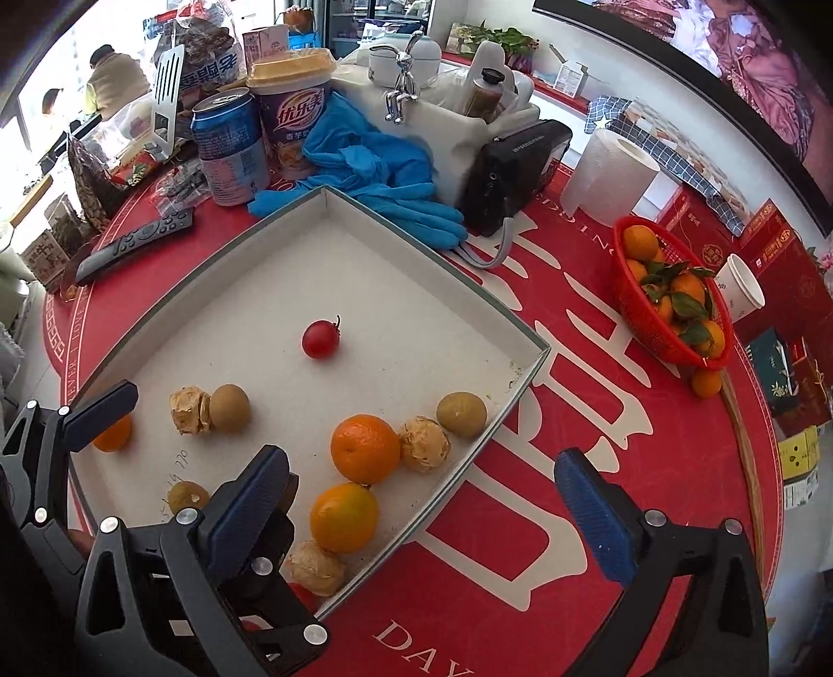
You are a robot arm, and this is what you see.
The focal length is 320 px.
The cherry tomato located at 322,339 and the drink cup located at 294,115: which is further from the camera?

The drink cup, it's more distant.

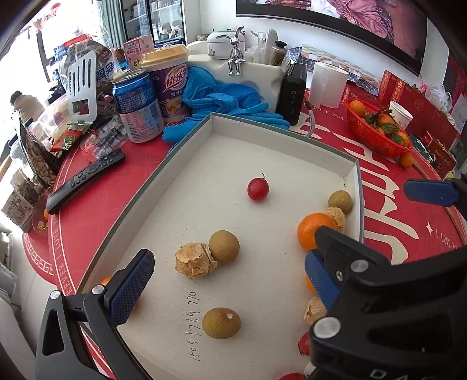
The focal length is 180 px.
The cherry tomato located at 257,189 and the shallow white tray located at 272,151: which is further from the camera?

The shallow white tray, it's more distant.

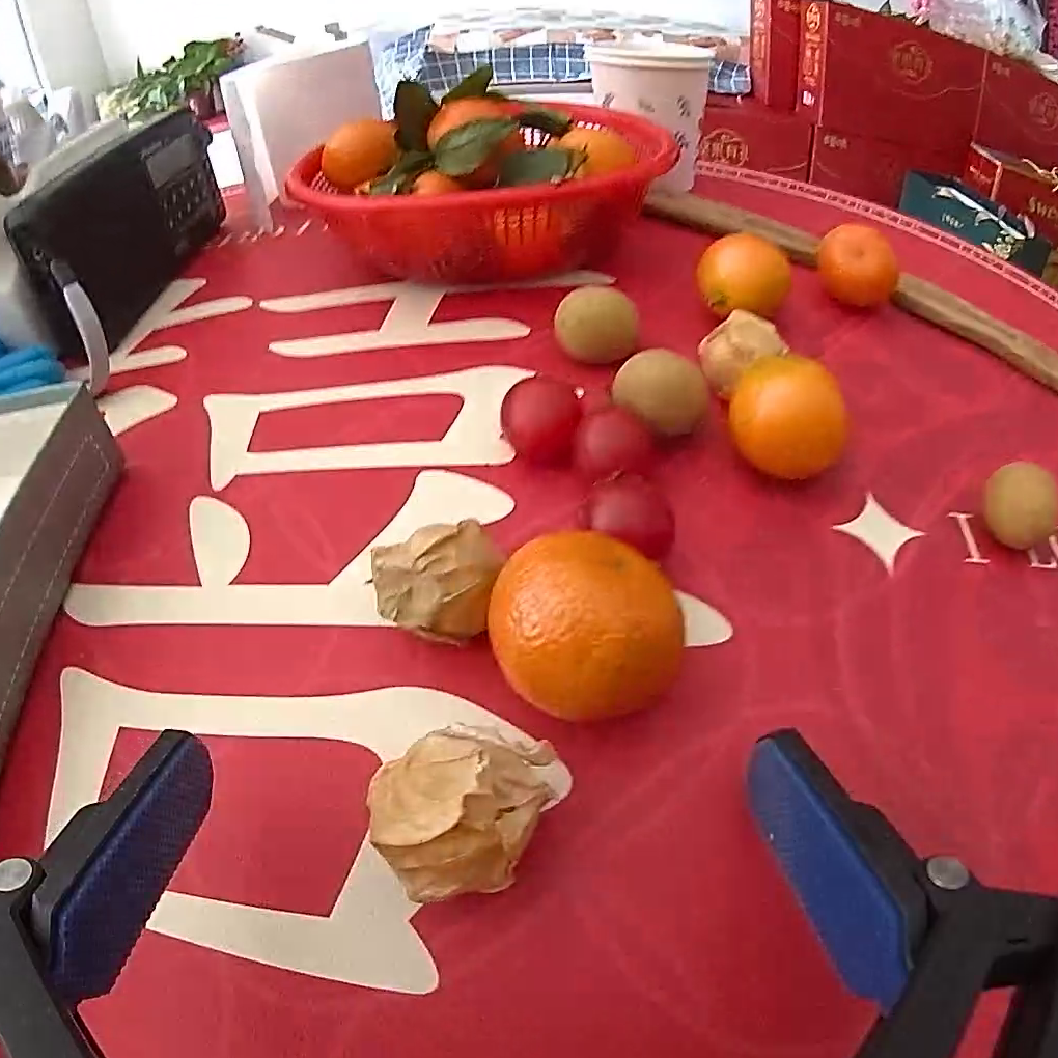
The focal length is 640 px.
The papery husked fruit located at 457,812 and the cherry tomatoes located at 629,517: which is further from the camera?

The cherry tomatoes, it's more distant.

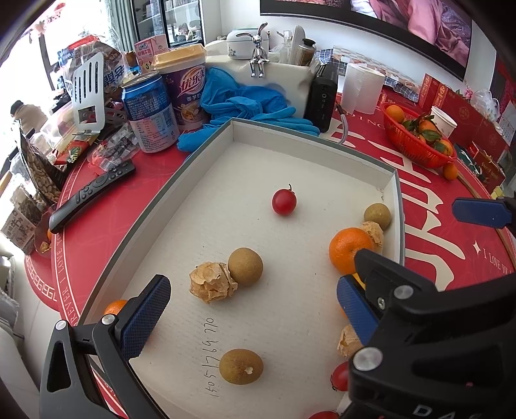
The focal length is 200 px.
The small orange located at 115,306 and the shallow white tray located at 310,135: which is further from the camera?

The shallow white tray, it's more distant.

